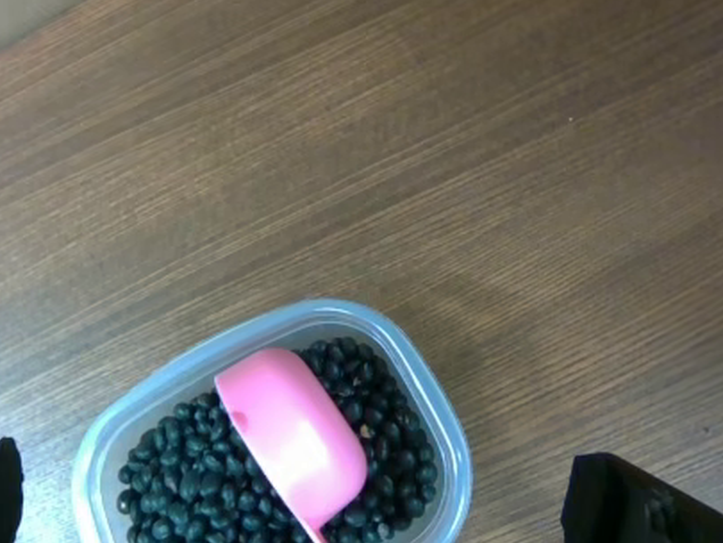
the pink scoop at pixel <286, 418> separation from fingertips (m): 0.124
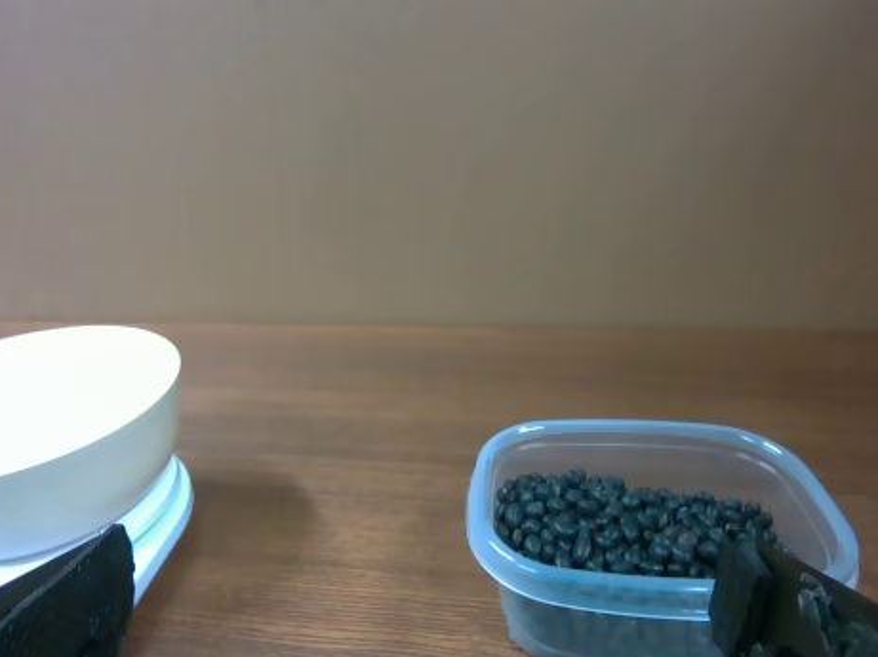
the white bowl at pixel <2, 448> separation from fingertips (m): 0.383
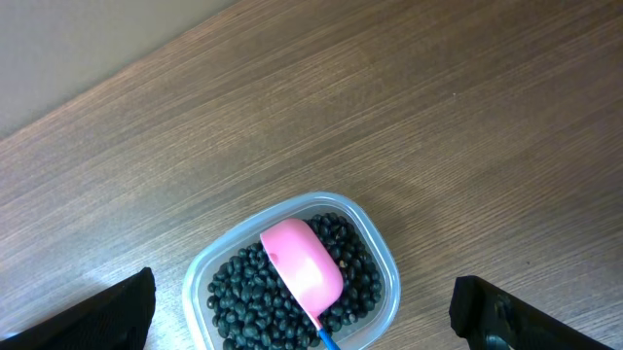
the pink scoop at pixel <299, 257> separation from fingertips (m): 0.124
